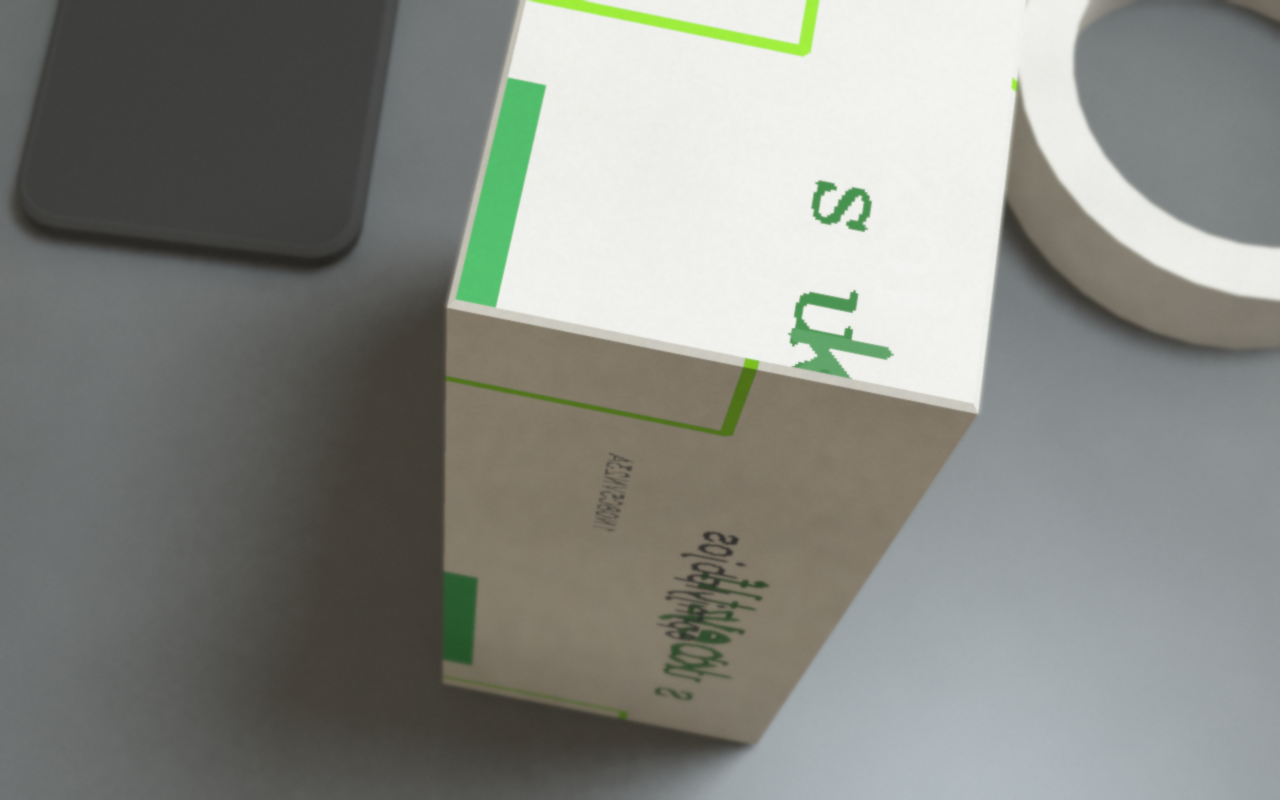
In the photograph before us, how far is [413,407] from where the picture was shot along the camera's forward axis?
39.3 centimetres

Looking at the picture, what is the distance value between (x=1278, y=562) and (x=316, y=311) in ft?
0.655

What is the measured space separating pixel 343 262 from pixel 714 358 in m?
0.198

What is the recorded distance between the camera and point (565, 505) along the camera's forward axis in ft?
0.889

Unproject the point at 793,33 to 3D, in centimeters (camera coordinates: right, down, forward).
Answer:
(1.8, -4.4, 23.6)

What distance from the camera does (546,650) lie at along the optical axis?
0.339m

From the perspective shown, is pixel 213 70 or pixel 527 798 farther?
pixel 213 70

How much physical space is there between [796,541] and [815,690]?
11.8cm

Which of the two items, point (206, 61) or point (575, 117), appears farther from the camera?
point (206, 61)

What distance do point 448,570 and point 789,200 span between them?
0.105m

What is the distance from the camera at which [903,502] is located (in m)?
0.248

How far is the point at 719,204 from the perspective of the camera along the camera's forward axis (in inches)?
8.91

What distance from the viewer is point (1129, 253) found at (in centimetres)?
39.7

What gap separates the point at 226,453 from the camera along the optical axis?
38.6cm

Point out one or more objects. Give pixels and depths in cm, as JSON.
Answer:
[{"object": "box", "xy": [712, 337], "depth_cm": 22.0}]

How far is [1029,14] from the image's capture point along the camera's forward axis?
41.4 centimetres

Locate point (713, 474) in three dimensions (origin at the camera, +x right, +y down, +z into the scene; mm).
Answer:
(9, 9, 251)

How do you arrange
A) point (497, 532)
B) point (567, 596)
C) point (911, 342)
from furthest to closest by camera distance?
point (567, 596) → point (497, 532) → point (911, 342)
